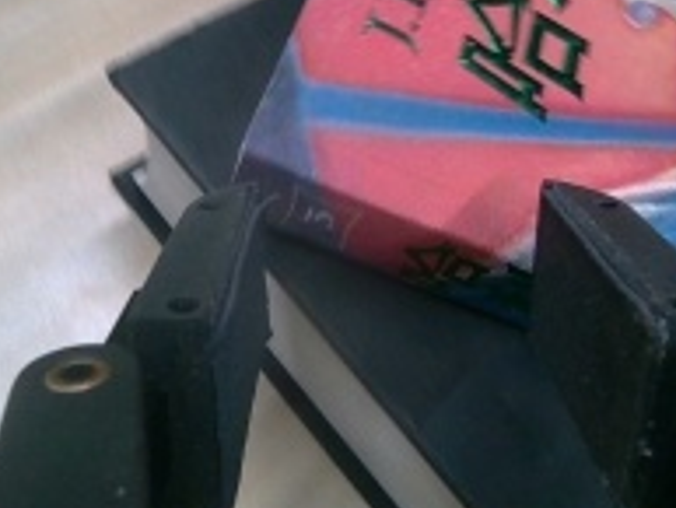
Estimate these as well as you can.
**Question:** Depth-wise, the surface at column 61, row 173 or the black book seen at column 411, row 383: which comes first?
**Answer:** the black book seen at column 411, row 383

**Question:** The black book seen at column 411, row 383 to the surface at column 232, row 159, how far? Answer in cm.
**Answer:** approximately 4.6 centimetres

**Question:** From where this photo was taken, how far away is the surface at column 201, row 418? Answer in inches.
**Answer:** approximately 2.9 inches

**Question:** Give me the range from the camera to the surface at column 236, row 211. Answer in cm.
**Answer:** approximately 9.3 centimetres

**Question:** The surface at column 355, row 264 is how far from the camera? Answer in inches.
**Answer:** approximately 4.5 inches

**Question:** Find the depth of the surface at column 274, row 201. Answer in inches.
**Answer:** approximately 4.0 inches

